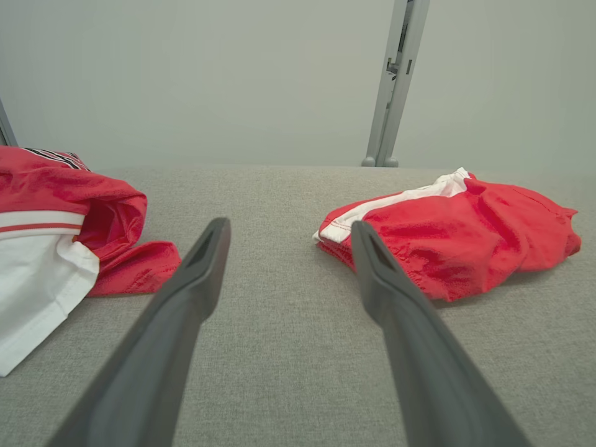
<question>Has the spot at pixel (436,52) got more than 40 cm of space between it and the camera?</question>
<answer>yes</answer>
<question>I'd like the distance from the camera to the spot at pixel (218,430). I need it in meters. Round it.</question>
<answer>0.18 m</answer>
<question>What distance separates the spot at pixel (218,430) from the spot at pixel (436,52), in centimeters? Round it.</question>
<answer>87 cm</answer>
